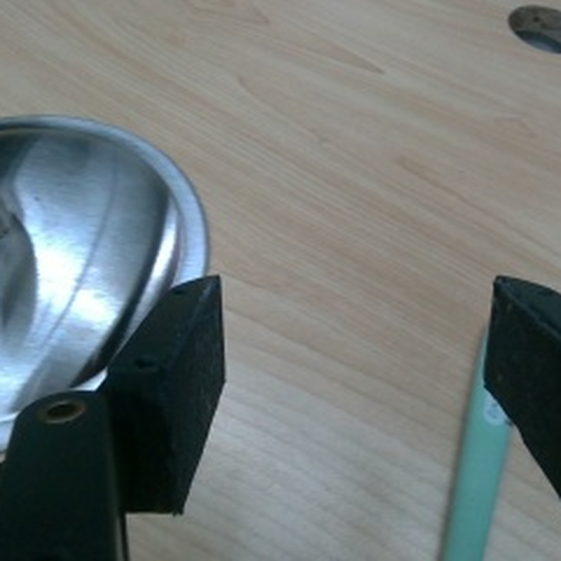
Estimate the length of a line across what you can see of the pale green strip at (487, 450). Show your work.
True size ≈ 1.5 cm
Edge pixels: (460, 446), (506, 454)
Size in the image = √((506 − 460)² + (454 − 446)²) = 47 px
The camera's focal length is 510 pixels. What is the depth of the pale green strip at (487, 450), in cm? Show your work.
Depth = focal length × true size / size in the image = 510 × 1.5 / 47 = 16.3 cm
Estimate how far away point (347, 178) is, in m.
0.225
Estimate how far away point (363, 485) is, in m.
0.158
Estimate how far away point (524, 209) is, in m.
0.225
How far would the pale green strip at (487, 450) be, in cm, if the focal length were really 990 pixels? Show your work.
Depth = focal length × true size / size in the image = 990 × 1.5 / 47 = 31.6 cm
